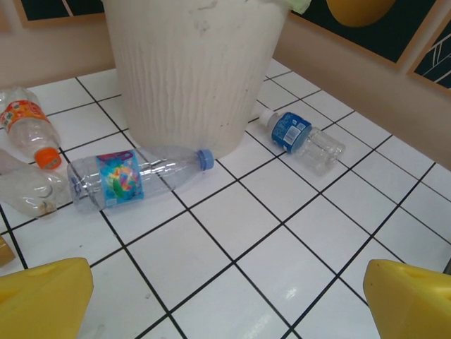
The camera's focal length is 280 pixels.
After trading the spots of the blue-capped bottle at pixel (115,179) and the barcode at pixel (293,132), which way would the blue-capped bottle at pixel (115,179) have moved in the picture, right or left?
A: right B: left
A
Moving the center of a region of interest from the barcode over to the blue-capped bottle at pixel (115,179), is the horizontal move to the left or right?
A: left B: right
A
